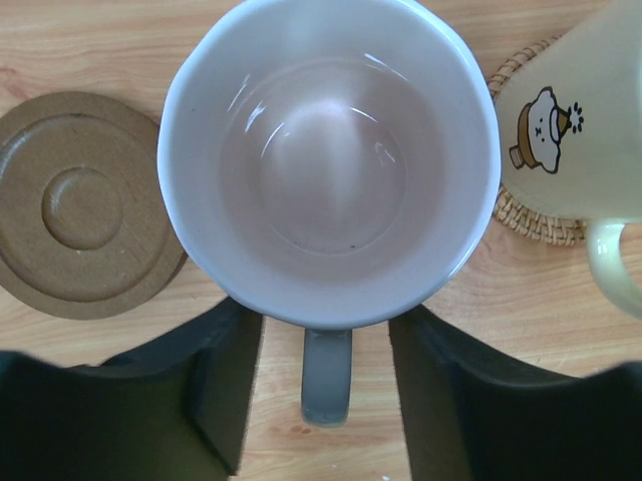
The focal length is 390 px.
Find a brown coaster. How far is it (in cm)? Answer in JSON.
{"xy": [90, 248], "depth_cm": 19.3}
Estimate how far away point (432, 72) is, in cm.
10.3
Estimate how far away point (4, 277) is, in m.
0.190
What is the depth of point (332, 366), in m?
0.109
